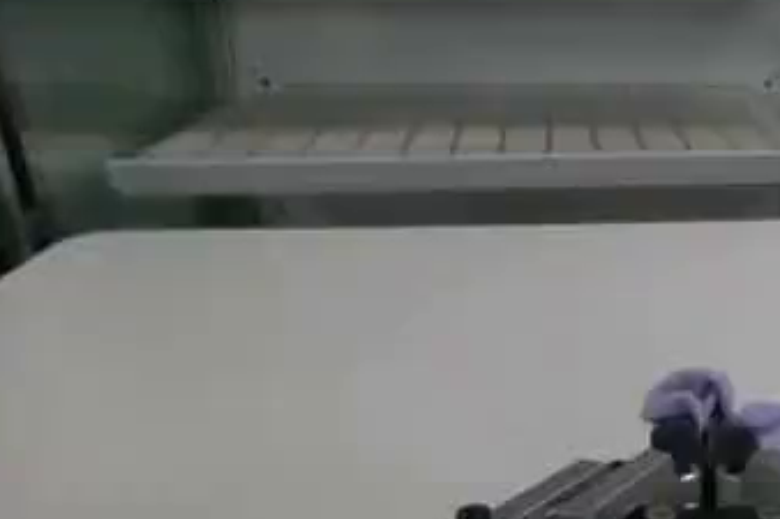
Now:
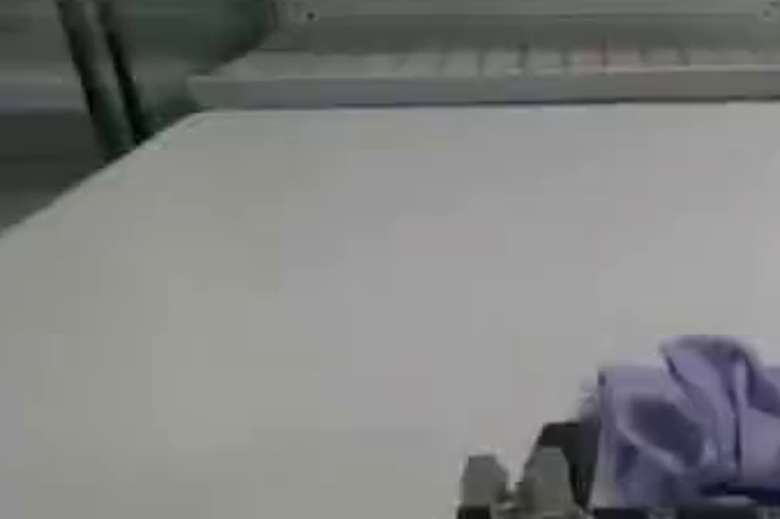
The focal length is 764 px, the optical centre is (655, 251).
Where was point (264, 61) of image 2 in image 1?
[202, 140]
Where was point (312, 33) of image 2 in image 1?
[265, 104]
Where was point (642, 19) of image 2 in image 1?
[634, 91]
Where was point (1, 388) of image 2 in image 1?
out of view
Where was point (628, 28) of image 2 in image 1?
[619, 101]
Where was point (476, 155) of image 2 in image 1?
[431, 307]
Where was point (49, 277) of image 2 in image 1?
out of view
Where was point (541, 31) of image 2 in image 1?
[522, 104]
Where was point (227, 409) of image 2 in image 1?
out of view
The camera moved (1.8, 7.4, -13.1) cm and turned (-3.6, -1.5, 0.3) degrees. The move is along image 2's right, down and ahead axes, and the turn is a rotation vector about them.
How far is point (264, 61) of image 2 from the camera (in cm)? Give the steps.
Match in image 1: (202, 140)
Lens distortion: small
With the camera's turn undone = (202, 140) rotated by (3.6, 1.5, -0.3) degrees = (223, 95)
Shift in x = 223 - 264 = -41 px
Pixels from centre = 223 - 655 = -432 px
Depth = (focal length × move right - pixels from centre × move ahead) / shift = (764 × 1.8 - (-432) × (-13.1)) / (-41) = (1375.2 - 5659.2) / (-41) = -4284 / (-41) = 104.5 cm
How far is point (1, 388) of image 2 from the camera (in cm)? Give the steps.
Match in image 1: out of view, so can't triangulate
Depth by eye ≈ 29.4 cm
